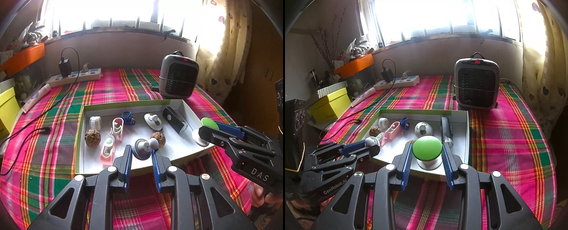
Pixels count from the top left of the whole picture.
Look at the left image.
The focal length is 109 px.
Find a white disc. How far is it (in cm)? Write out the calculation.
Location: (153, 121)
Endpoints: (147, 113), (160, 130)
Span in the image = √((160 − 147)² + (130 − 113)²) = 21 px
Actual span ≈ 4.4 cm
Depth = focal length × actual span ÷ span in the image = 109 × 4.4 ÷ 21 = 22.8 cm
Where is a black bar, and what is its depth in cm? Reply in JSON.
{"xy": [174, 122], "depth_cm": 23.0}
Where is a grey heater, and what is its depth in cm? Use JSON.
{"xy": [177, 78], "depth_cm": 28.4}
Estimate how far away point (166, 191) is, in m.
0.065
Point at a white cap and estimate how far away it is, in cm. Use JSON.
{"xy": [95, 122], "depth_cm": 19.1}
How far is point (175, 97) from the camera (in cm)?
32.7
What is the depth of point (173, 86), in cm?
30.0
